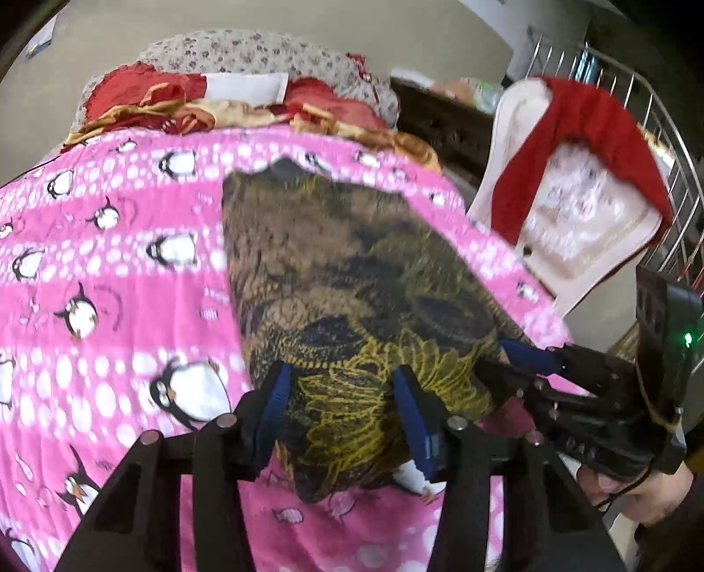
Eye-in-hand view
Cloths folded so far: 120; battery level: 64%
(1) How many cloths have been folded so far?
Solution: 120 cloths
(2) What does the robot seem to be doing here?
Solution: Folding or handling a patterned cloth
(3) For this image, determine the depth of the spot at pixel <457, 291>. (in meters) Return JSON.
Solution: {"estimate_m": 0.190}
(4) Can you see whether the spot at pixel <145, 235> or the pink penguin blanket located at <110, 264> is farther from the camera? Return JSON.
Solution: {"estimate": "spot at pixel <145, 235>"}
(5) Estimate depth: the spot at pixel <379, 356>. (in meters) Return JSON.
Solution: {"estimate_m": 0.125}
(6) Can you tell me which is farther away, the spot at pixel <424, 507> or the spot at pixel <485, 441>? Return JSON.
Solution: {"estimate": "spot at pixel <424, 507>"}
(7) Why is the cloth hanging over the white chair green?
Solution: The cloth on the chair is actually red, not green.
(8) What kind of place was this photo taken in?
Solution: It looks like a bedroom, with the grippers working over a bed.
